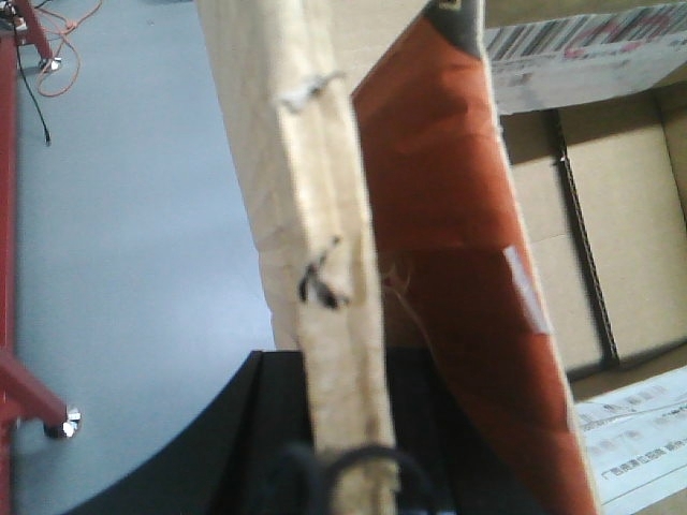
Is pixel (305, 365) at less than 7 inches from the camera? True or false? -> true
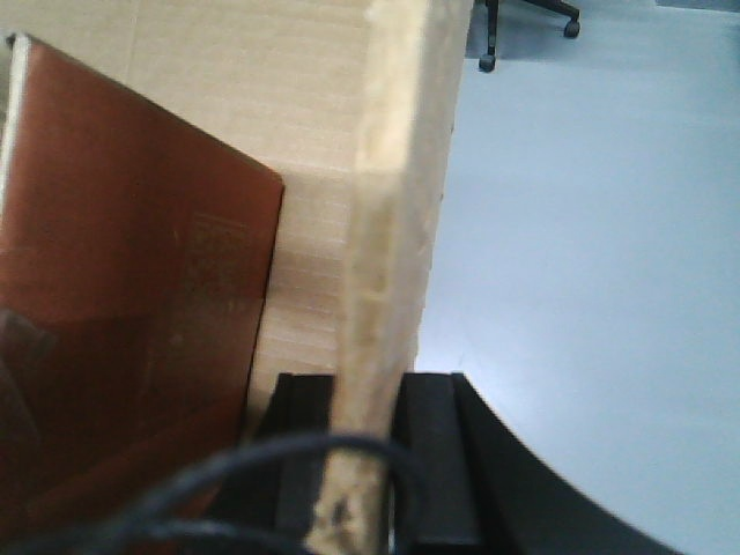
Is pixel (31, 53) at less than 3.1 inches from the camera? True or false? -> false
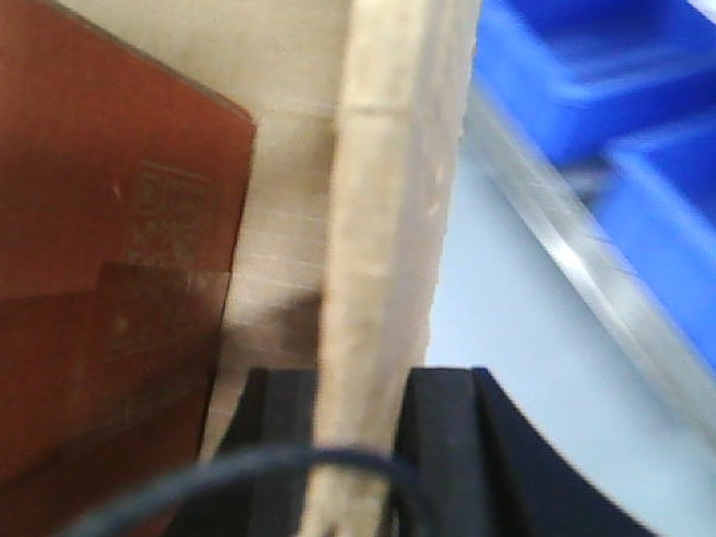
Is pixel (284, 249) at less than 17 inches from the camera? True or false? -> true
